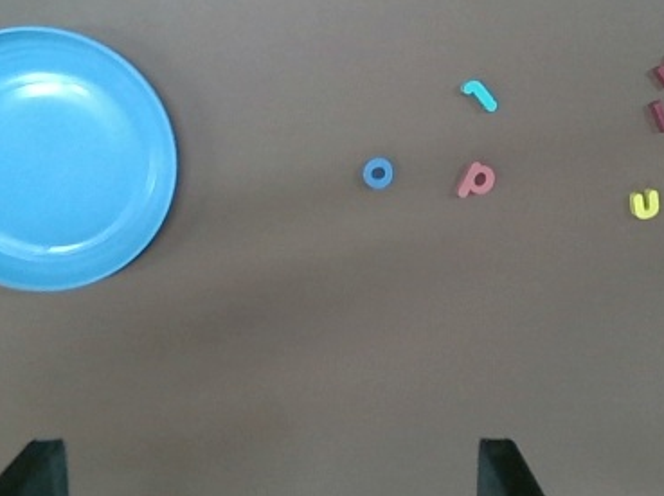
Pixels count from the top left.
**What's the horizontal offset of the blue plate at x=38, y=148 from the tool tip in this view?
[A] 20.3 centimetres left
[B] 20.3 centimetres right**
A

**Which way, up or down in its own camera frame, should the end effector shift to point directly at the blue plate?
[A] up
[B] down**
A

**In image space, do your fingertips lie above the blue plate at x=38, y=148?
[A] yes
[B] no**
B

